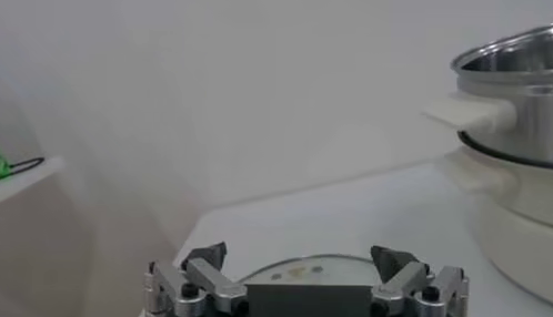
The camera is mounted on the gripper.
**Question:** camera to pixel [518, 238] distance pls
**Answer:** Maybe 322 mm.

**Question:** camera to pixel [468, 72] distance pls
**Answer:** Maybe 319 mm.

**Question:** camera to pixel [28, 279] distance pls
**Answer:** Maybe 911 mm.

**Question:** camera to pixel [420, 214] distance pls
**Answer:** Maybe 533 mm.

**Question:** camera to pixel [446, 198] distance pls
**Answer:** Maybe 553 mm.

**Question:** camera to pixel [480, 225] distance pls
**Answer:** Maybe 388 mm.

